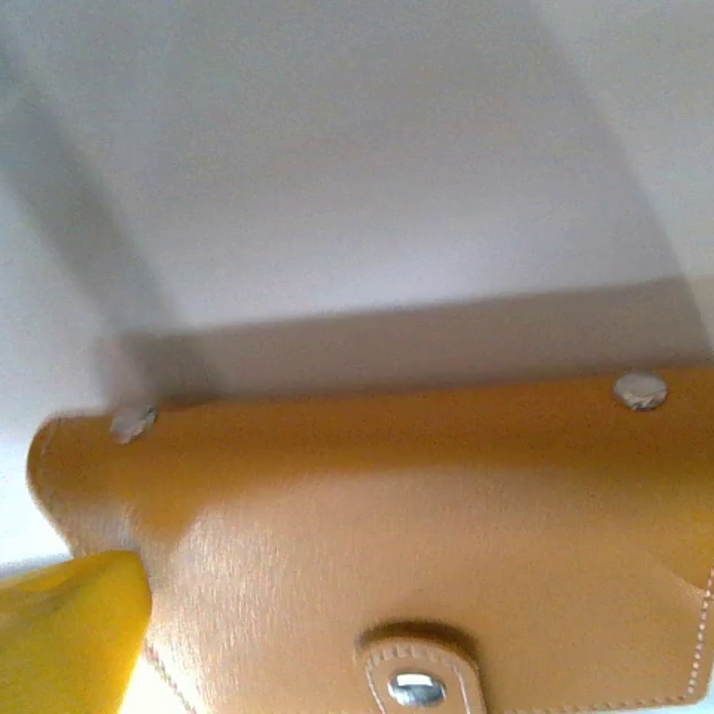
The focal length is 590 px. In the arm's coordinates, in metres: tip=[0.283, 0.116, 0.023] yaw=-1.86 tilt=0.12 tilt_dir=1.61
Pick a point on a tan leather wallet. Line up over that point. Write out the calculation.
Tan leather wallet: pixel (507, 549)
Where the gripper would land: (433, 580)
Gap right in the picture ≈ 0.012 m
Gap up in the picture ≈ 0.010 m
Picture right, in the arm's axes = (cos(yaw), sin(yaw)) = (cos(-1.86), sin(-1.86)) = (-0.285, -0.958)
Picture up, in the arm's axes = (-sin(yaw), cos(yaw)) = (0.958, -0.285)
Move = gap right × picture right + gap up × picture up = 0.012 × (-0.285, -0.958) + 0.010 × (0.958, -0.285) = (0.006, -0.014) m
Target = tip + move = (0.283, 0.116) + (0.006, -0.014) = (0.289, 0.102) m
Length of the move = √(0.006² + (-0.014)²) = 0.015 m
Already lined up (within 0.02 m)? 0.015 < 0.02, so yes
